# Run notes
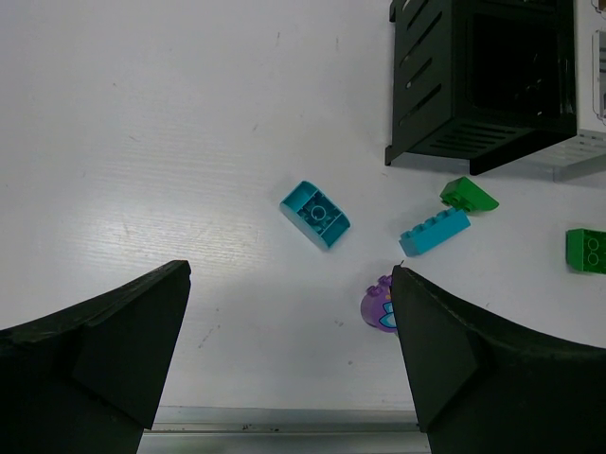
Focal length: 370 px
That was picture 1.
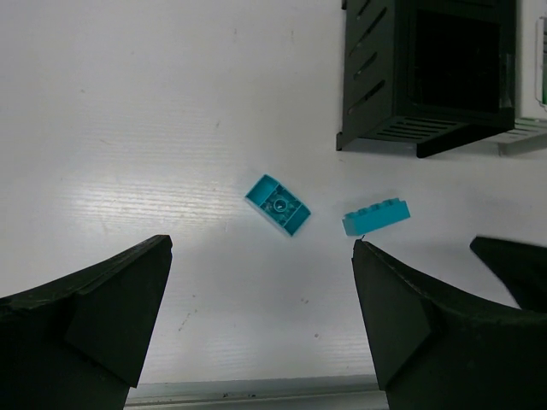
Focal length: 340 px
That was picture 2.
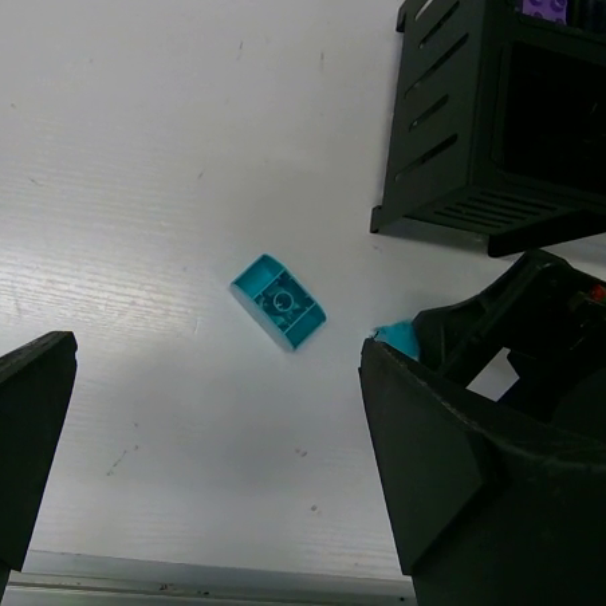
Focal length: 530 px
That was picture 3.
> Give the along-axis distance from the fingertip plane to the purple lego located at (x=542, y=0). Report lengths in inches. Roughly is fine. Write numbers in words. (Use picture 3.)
Eleven inches.
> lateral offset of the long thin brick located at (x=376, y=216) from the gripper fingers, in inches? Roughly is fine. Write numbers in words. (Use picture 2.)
Right by four inches.
